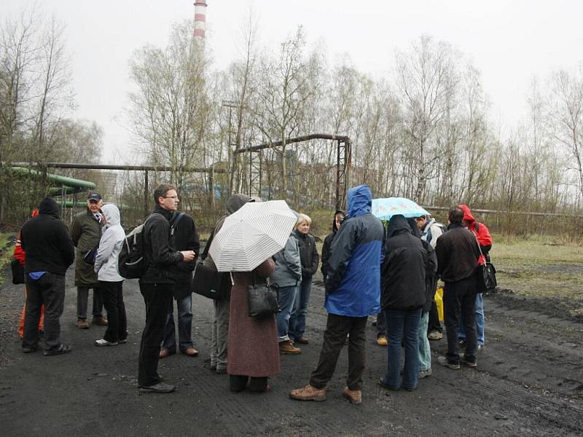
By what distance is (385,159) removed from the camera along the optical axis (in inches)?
1480

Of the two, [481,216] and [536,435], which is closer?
[536,435]

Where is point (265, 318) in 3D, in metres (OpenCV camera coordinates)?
(-0.26, 0.99, 4.85)

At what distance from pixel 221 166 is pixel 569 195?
23.1 m

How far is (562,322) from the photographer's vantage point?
823cm

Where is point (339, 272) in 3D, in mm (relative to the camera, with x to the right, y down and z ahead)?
(453, 508, 4598)

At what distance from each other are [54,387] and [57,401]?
45cm

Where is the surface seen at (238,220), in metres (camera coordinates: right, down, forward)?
(-0.51, 0.02, 4.71)

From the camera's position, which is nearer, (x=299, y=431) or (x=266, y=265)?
(x=299, y=431)

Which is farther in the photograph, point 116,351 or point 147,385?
point 116,351

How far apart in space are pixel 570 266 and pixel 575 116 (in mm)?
23653

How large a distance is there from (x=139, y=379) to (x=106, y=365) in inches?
42.2

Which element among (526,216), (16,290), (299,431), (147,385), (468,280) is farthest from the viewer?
(526,216)

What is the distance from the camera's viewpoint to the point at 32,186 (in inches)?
994

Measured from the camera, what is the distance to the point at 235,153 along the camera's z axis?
28.3 metres

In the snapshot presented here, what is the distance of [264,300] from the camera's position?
4734mm

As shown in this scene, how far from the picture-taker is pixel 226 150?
1206 inches

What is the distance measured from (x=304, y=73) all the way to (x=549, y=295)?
813 inches

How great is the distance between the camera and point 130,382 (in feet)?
16.9

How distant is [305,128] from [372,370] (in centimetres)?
2877

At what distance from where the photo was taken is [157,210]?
16.3 feet

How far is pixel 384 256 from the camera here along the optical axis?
17.3 ft

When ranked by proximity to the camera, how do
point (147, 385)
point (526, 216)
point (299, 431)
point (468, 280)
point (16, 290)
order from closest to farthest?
point (299, 431), point (147, 385), point (468, 280), point (16, 290), point (526, 216)
